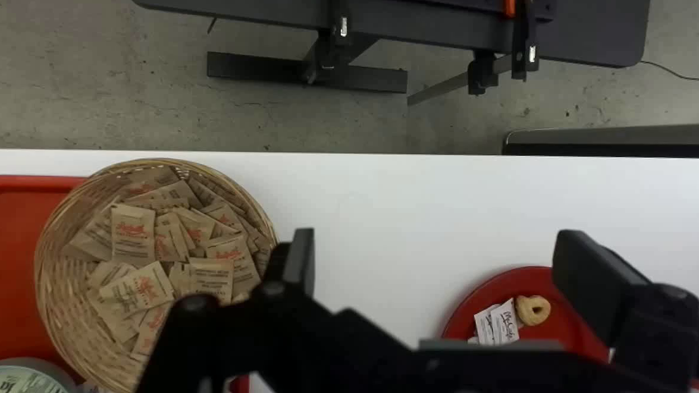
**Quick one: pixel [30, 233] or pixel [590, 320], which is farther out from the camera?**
pixel [30, 233]

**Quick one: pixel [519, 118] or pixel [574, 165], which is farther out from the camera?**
pixel [519, 118]

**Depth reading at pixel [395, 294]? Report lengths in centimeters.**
about 54.2 centimeters

